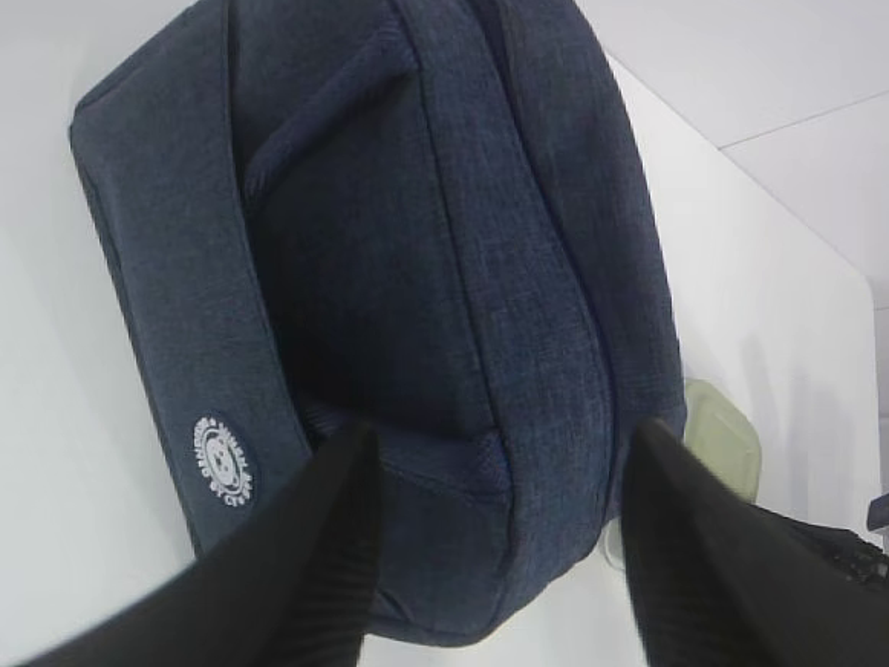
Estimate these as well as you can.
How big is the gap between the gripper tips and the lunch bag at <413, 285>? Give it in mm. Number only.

89

